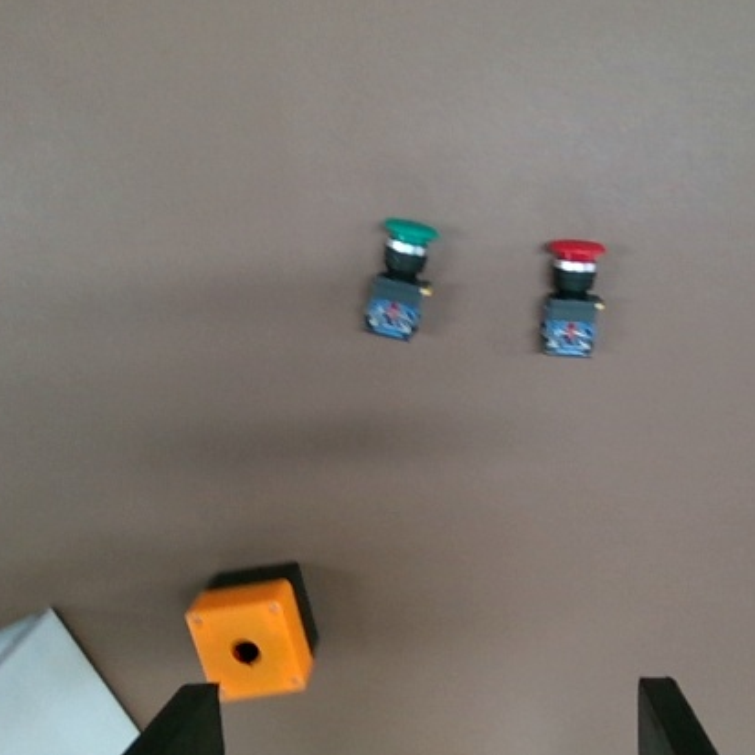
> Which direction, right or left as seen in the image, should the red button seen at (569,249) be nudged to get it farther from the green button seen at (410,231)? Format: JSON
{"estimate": "right"}
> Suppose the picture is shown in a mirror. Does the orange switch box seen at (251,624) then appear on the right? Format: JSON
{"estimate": "yes"}
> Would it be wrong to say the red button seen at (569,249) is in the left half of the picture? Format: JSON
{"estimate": "yes"}
